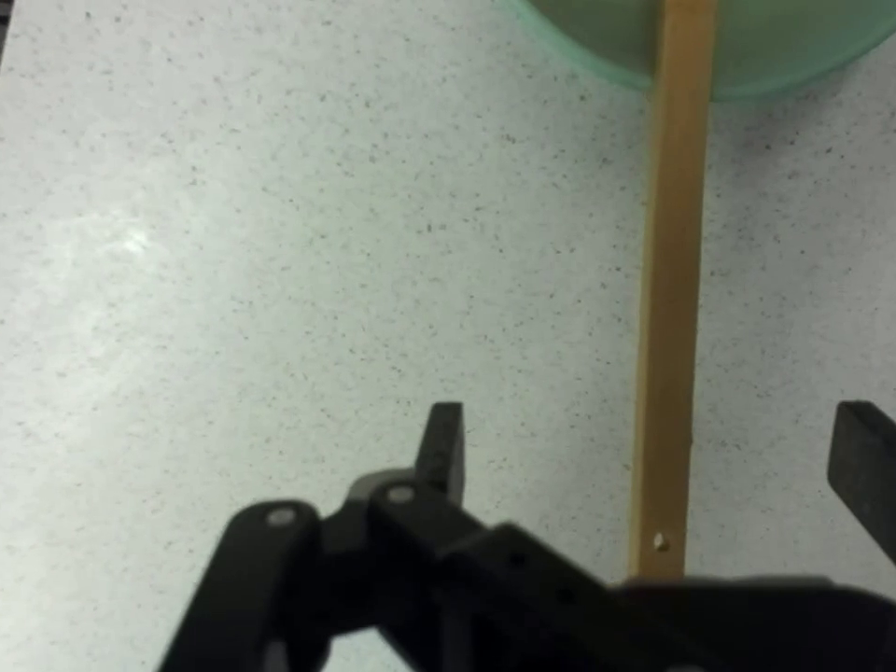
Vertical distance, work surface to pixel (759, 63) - 78 mm
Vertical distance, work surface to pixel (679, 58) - 94 mm
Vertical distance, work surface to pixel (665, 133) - 106 mm
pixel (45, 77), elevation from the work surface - 0 mm
